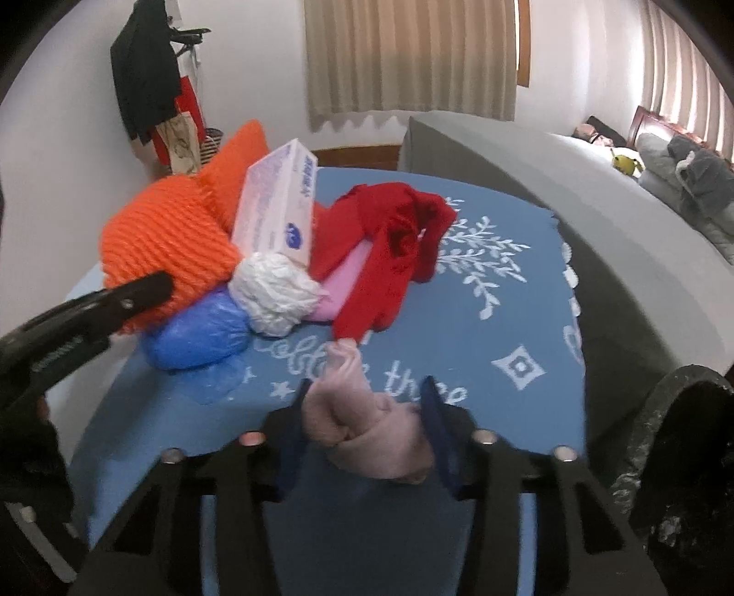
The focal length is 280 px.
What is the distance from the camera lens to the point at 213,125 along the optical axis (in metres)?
1.477

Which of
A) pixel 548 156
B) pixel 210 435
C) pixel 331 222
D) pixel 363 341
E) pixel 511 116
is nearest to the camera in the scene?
pixel 210 435

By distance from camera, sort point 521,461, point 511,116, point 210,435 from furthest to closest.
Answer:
point 511,116 → point 210,435 → point 521,461

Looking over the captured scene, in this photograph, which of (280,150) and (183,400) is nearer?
(183,400)

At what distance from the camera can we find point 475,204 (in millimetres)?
289

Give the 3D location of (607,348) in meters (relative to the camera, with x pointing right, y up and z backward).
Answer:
(0.396, -0.060, -0.340)

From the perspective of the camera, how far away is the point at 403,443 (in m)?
0.100

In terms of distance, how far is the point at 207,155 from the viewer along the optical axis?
119.9cm

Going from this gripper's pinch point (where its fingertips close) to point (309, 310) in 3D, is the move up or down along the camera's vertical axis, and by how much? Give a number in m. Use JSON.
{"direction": "up", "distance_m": 0.037}

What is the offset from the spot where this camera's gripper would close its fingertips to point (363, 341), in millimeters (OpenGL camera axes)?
(-4, 19, -35)

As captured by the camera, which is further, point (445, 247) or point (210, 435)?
point (445, 247)

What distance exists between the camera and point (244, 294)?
0.146 m

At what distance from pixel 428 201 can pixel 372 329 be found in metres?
0.088

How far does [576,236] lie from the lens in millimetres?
400

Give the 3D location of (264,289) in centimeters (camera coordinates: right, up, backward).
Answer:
(-5.5, 1.2, -14.1)

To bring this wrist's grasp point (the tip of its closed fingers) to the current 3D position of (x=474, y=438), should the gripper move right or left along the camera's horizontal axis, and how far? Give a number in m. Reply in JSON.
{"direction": "right", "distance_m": 0.031}

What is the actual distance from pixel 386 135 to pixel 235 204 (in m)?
2.012

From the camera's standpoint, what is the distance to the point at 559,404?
126 mm

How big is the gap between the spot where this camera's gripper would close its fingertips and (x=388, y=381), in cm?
1.9

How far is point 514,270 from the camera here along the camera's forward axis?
0.678 feet

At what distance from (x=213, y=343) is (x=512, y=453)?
153 millimetres

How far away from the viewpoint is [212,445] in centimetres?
12.0

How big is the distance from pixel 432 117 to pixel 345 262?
4.569 ft

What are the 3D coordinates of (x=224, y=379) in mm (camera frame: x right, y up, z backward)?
(-85, -40, -148)

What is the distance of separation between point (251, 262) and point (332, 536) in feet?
0.464

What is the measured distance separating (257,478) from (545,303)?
0.676 ft

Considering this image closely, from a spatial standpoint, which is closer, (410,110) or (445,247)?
(445,247)
